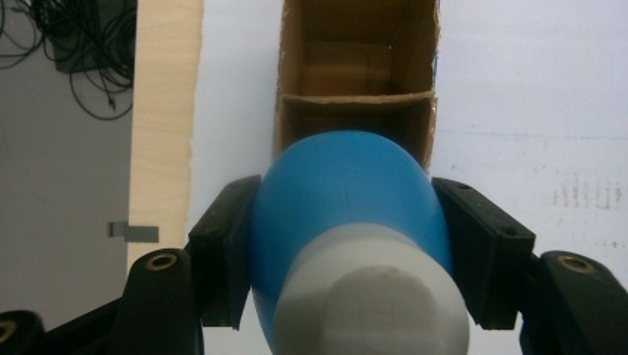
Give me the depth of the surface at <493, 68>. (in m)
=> About 0.349 m from the camera.
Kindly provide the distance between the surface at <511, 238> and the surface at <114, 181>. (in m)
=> Around 1.266 m.
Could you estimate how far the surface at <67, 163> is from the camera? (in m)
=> 1.118 m or so.
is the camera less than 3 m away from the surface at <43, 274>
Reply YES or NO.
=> YES
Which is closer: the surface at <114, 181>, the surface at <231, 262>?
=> The surface at <231, 262> is nearer the lens.
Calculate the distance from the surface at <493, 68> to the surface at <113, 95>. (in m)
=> Looks like 1.188 m.
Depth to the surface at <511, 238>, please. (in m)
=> It's roughly 0.073 m from the lens.
